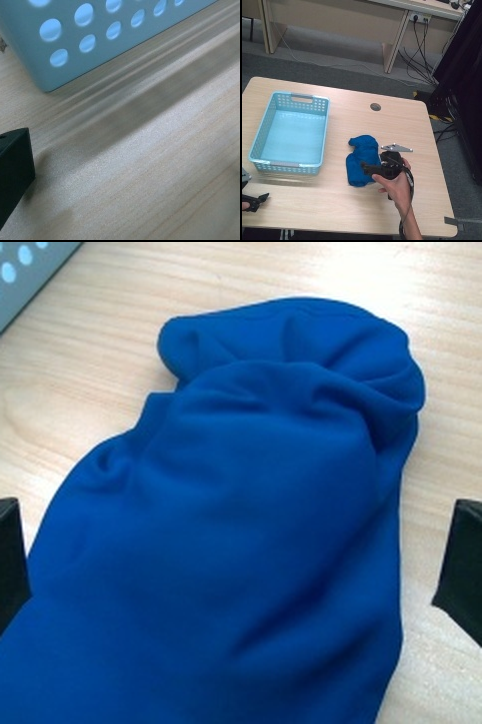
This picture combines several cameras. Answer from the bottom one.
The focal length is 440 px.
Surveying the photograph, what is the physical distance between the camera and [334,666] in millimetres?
122

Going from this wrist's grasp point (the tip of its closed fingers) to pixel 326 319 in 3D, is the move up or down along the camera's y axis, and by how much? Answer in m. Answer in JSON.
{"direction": "up", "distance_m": 0.070}

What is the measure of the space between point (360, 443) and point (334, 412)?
1.3 cm

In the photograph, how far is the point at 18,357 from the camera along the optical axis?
0.687 ft

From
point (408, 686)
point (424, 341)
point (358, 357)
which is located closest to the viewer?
point (408, 686)

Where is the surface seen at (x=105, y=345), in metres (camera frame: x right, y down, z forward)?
(-0.068, -0.069, 0.211)

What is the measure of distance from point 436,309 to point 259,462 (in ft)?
0.468

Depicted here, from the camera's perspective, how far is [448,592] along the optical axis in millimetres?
93

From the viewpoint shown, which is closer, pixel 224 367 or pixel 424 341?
pixel 224 367

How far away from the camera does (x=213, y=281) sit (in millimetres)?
231

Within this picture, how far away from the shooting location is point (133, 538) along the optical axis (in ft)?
0.386

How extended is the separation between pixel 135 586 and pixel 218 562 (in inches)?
0.91

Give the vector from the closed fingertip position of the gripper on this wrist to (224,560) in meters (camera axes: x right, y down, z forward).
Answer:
(0.000, 0.014, 0.002)

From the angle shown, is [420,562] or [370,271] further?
[370,271]

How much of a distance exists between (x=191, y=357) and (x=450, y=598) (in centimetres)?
11.2

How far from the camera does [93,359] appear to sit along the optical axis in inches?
8.13

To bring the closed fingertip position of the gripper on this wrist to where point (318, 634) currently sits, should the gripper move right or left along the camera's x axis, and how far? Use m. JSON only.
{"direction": "right", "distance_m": 0.025}

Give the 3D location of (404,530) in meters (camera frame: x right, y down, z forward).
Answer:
(0.056, 0.017, 0.160)

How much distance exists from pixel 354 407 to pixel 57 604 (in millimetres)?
110

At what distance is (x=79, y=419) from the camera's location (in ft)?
0.619

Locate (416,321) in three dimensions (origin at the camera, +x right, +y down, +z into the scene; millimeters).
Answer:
(80, -74, 210)

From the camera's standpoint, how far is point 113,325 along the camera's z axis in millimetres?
218

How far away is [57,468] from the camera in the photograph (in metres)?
0.176

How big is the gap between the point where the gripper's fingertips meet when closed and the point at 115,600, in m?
0.039

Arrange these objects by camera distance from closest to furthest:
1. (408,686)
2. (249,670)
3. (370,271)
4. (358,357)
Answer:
1. (249,670)
2. (408,686)
3. (358,357)
4. (370,271)

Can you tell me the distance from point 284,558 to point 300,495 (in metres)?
0.018

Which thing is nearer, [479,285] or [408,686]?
[408,686]
